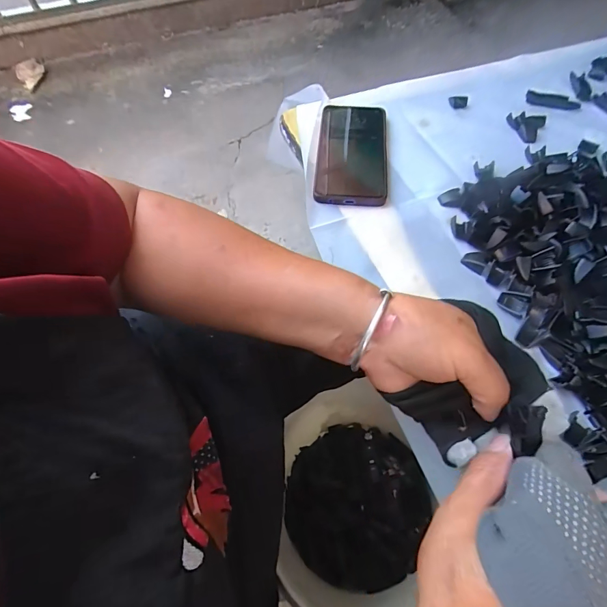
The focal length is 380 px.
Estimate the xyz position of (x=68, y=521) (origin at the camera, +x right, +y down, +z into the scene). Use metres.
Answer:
(-0.089, 0.082, 0.144)

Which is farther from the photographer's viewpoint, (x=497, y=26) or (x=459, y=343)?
(x=497, y=26)

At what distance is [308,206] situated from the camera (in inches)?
15.70

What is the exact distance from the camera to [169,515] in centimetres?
18.1

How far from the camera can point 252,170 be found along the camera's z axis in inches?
45.60

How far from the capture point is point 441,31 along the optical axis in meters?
1.50

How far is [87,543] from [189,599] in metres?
0.06

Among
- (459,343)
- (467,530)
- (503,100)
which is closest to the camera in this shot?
(467,530)

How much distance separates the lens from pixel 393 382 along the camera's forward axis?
24.8 cm

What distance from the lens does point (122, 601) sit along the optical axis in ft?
0.48

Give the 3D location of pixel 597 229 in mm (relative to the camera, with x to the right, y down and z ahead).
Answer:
(275, -69, 357)

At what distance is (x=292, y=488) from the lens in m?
0.67

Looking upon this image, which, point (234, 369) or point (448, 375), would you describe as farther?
point (234, 369)

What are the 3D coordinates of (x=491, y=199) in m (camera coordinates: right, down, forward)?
(0.193, -0.106, 0.390)

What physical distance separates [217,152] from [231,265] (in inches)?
41.53

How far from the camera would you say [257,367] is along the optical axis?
0.38 metres

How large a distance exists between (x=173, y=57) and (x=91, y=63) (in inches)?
10.78

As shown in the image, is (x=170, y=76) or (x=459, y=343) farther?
(x=170, y=76)

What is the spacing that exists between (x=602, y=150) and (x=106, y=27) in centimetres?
153.7

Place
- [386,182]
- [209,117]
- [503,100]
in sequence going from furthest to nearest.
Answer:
1. [209,117]
2. [503,100]
3. [386,182]

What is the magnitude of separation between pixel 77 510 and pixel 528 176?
463 mm

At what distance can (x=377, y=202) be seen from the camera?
398mm

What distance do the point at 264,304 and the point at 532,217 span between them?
0.921 feet
